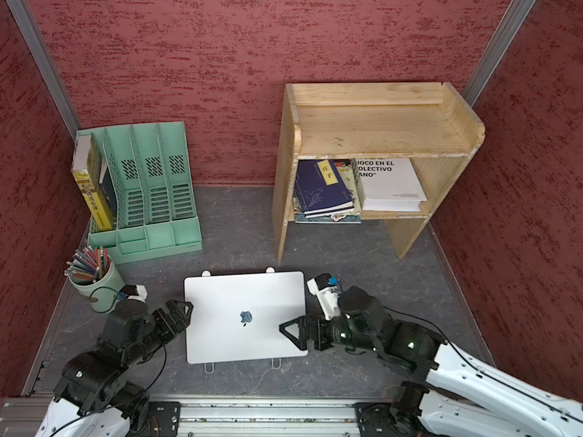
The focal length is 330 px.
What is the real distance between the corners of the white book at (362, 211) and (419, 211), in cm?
15.3
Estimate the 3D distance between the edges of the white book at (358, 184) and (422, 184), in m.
0.174
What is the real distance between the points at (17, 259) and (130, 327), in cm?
46.0
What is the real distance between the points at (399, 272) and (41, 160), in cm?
109.3
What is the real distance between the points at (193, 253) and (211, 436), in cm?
49.4
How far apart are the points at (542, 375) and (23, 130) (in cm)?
136.5
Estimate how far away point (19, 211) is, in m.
0.815
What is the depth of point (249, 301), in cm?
83.1
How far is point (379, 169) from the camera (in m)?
0.927
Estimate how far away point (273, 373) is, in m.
0.826
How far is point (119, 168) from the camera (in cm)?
113.5
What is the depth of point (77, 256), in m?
0.841
